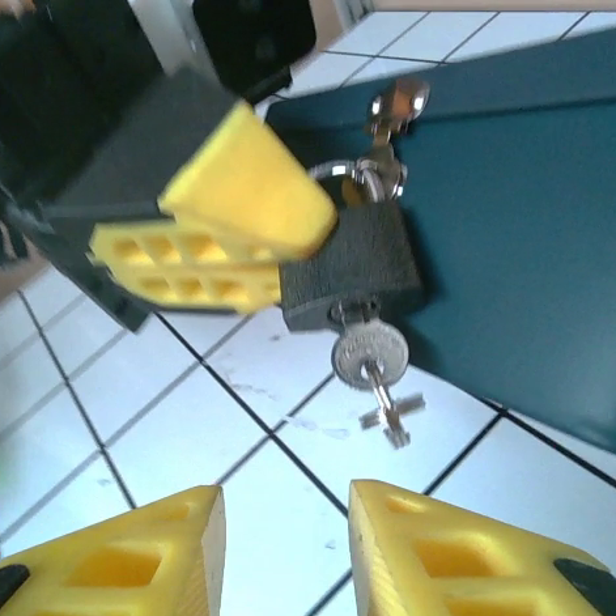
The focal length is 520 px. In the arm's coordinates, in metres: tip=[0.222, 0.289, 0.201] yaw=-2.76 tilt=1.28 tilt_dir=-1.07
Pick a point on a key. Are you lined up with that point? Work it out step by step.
Key: at (370, 355)
Spot straight below the gripper: below the image
Gap right in the image ≈ 0.020 m
Gap up in the image ≈ 0.031 m
Image right, in the arm's axes = (cos(yaw), sin(yaw)) = (cos(-2.76), sin(-2.76)) = (-0.928, -0.372)
Image up, in the arm's axes = (-sin(yaw), cos(yaw)) = (0.372, -0.928)
Move = gap right × image right + gap up × image up = 0.020 × (-0.928, -0.372) + 0.031 × (0.372, -0.928) = (-0.007, -0.036) m
Goal = tip + move = (0.222, 0.289) + (-0.007, -0.036) = (0.215, 0.253) m
Distance to move = √((-0.007)² + (-0.036)²) = 0.037 m
Lined up (within 0.02 m)? 0.037 ≥ 0.02, so no
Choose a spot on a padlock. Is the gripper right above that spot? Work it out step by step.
Padlock: at (352, 272)
Spot straight below the gripper: below the image
Gap right in the image ≈ 0.020 m
Gap up in the image ≈ 0.048 m
Image right, in the arm's axes = (cos(yaw), sin(yaw)) = (cos(-2.76), sin(-2.76)) = (-0.928, -0.372)
Image up, in the arm's axes = (-sin(yaw), cos(yaw)) = (0.372, -0.928)
Move = gap right × image right + gap up × image up = 0.020 × (-0.928, -0.372) + 0.048 × (0.372, -0.928) = (-0.001, -0.052) m
Goal = tip + move = (0.222, 0.289) + (-0.001, -0.052) = (0.221, 0.237) m
Distance to move = √((-0.001)² + (-0.052)²) = 0.052 m
Lined up (within 0.02 m)? 0.052 ≥ 0.02, so no
